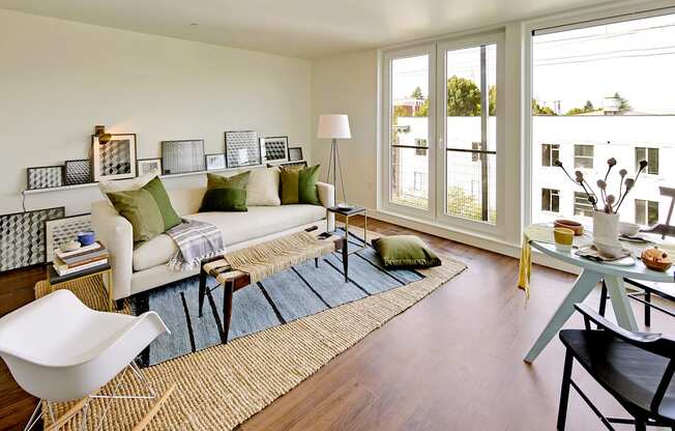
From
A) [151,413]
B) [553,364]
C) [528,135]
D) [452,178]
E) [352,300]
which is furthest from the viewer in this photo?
[452,178]

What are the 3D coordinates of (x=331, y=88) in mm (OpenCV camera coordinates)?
(-92, -2041, 5965)

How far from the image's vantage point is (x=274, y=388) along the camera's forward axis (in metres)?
2.02

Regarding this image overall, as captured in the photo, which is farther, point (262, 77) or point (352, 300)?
point (262, 77)

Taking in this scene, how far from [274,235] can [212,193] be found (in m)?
0.83

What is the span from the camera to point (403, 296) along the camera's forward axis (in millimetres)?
3098

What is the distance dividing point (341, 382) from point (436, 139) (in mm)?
3567

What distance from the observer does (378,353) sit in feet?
7.70

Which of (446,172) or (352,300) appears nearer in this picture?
(352,300)

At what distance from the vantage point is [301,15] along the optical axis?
3.63m

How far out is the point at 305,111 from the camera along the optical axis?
249 inches

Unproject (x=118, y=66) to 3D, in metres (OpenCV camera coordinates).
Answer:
(-2.46, -1.67, 4.16)

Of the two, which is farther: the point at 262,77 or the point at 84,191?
the point at 262,77

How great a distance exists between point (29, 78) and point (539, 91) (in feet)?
16.7

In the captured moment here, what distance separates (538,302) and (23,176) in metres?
4.91

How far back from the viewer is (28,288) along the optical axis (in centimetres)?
329

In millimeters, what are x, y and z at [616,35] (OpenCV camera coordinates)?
(2488, -1602, 3305)

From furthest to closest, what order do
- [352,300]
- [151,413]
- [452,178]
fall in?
1. [452,178]
2. [352,300]
3. [151,413]

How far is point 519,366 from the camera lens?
220 centimetres

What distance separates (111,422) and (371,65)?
5.01 m

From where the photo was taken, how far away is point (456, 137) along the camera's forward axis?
4.62 m

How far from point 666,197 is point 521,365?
88.5 inches

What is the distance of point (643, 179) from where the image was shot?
330 centimetres
